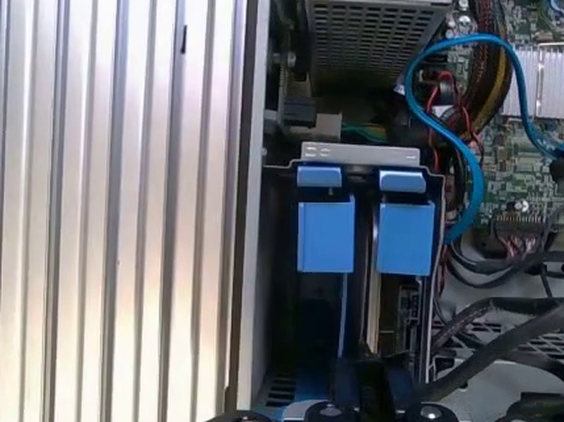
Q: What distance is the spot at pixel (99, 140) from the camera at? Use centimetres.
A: 35.2
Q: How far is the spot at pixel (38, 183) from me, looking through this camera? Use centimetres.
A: 35.5
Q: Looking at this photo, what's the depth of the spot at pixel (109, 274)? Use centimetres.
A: 35.3
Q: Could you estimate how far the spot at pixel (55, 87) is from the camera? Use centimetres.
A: 35.3
